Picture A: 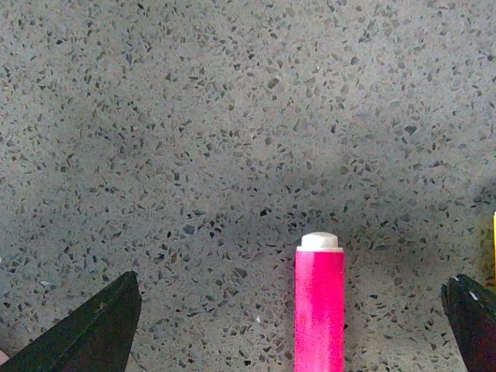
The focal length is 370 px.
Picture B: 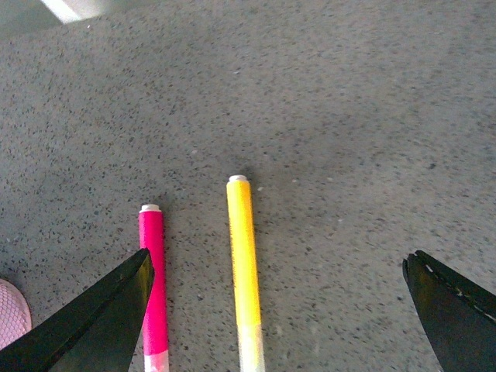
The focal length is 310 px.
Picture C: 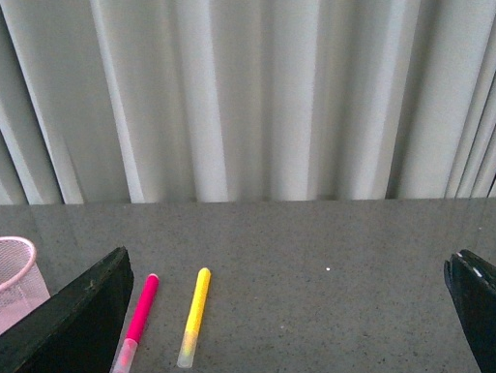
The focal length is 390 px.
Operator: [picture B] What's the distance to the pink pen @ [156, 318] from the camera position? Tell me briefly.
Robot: 191 mm.
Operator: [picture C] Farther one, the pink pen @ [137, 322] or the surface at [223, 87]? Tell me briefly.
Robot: It would be the surface at [223, 87].
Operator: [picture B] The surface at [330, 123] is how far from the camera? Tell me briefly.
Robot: The surface at [330, 123] sits about 213 mm away.
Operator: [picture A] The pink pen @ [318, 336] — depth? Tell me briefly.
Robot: Estimated at 108 mm.
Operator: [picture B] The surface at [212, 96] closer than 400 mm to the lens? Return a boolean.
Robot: True
